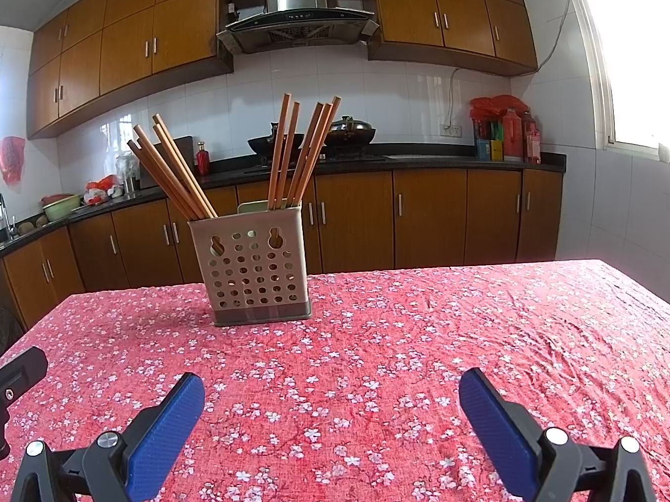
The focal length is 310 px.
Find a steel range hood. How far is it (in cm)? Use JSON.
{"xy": [314, 26], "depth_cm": 125.1}
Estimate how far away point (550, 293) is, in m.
0.402
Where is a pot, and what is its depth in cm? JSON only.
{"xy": [351, 131], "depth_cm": 147.6}
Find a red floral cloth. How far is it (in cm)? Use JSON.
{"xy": [334, 474], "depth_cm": 18.8}
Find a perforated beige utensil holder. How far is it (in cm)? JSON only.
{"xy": [251, 255], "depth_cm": 34.8}
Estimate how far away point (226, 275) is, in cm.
35.7
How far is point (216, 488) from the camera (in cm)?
17.4
